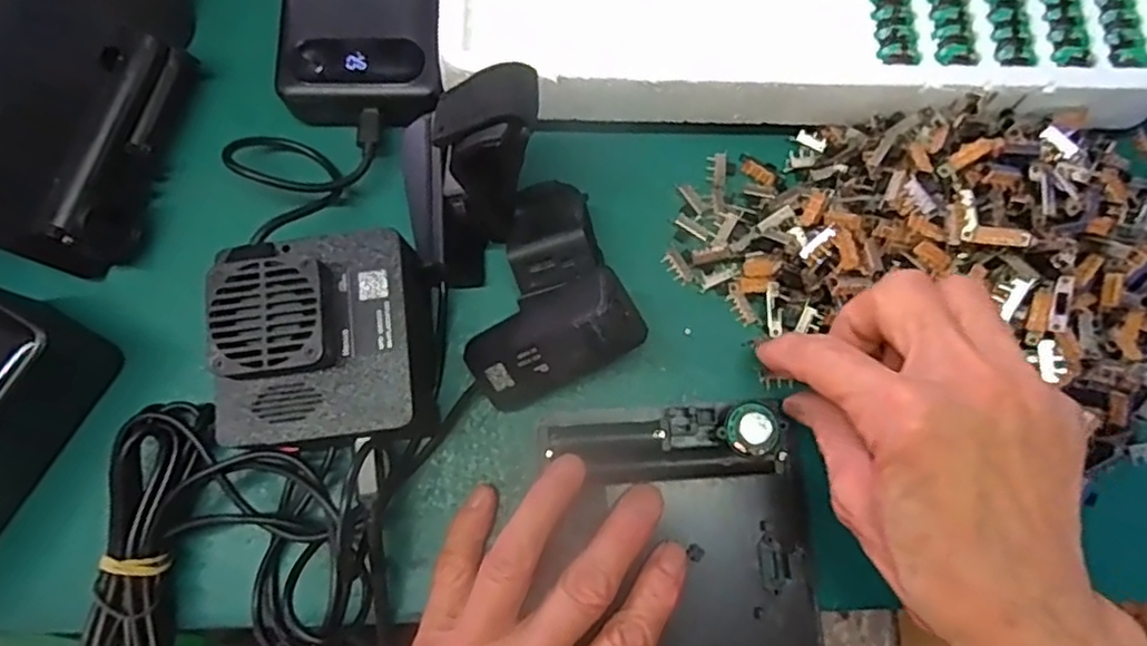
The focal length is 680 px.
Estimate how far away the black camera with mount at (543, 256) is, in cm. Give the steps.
Opposite edges: (445, 92), (573, 382)
Actual size ≈ 12.2 cm
Size in the image = √((573 - 445)² + (382 - 92)²) = 317 px
Distance = focal length × actual size / size in the image = 680 × 12.2 / 317 = 26.2 cm
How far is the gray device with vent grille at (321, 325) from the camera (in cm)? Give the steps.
Opposite edges: (206, 340), (437, 340)
Actual size ≈ 8.9 cm
Size in the image = 437 - 206 = 231 px
Distance = focal length × actual size / size in the image = 680 × 8.9 / 231 = 26.2 cm
